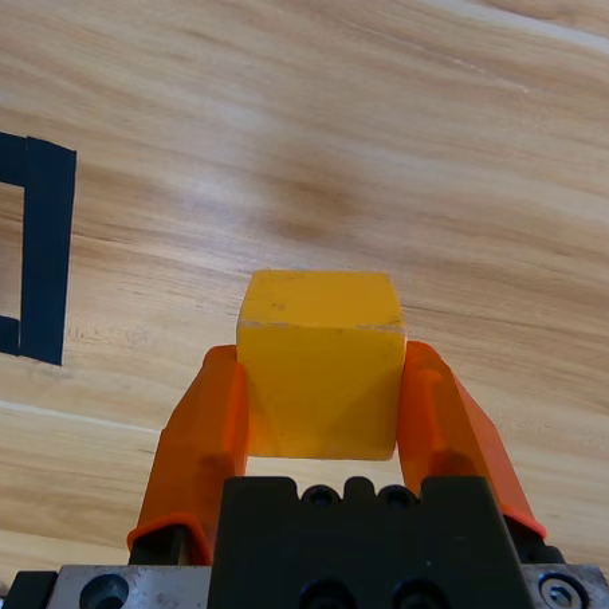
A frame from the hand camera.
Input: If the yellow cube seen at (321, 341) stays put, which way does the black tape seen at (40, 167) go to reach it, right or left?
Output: Right
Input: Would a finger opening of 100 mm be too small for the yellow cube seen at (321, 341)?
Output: No
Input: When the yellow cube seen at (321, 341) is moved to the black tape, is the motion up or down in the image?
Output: Up
